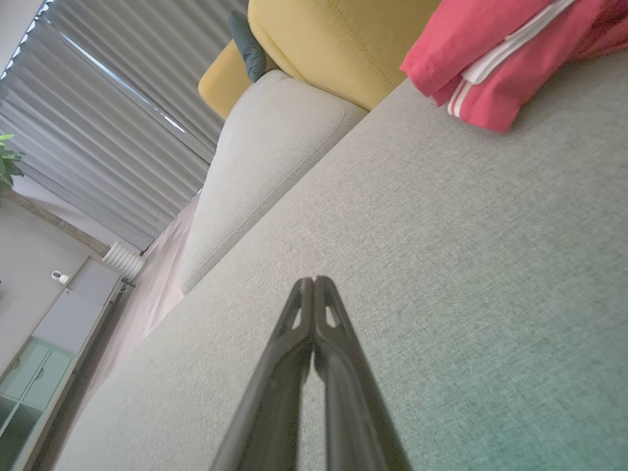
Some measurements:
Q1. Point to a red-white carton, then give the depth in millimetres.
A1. Not in this picture

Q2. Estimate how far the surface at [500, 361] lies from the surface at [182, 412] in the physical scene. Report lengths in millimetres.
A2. 250 millimetres

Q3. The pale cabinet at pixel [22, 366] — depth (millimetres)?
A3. 1929 millimetres

